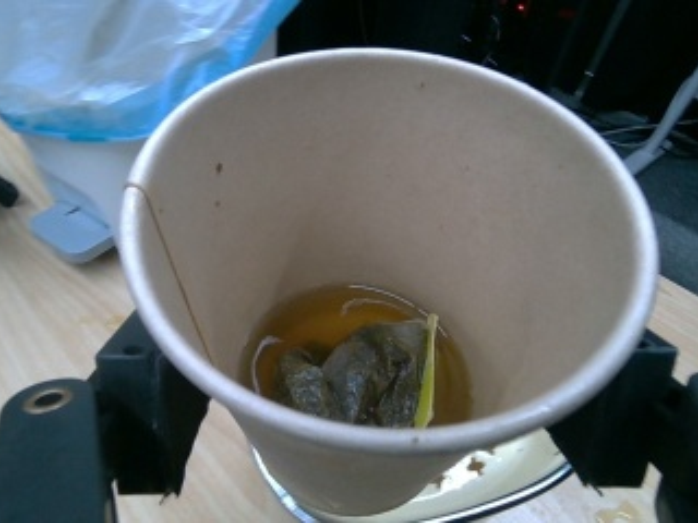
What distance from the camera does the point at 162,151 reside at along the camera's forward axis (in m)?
0.070

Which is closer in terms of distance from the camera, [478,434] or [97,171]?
[478,434]

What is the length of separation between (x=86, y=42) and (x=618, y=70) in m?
2.166

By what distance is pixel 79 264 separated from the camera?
0.378 metres

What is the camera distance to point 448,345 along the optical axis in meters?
0.136

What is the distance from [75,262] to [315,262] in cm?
29.4

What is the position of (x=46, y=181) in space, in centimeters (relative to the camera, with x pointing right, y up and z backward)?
(-24.6, 6.5, -37.1)

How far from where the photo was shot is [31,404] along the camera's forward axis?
6.1 centimetres

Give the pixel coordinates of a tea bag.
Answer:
[356,371]

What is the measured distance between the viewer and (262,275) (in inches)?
4.76

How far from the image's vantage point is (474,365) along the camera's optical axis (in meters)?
0.123

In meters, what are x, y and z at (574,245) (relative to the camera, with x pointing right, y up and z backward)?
(0.037, 0.003, -0.080)

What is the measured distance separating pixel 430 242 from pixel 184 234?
6.4cm

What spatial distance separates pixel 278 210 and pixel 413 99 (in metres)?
0.038

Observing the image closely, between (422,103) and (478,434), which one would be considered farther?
(422,103)

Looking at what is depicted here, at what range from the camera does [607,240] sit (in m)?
0.072

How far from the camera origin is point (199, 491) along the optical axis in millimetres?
273

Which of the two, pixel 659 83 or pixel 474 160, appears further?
pixel 659 83
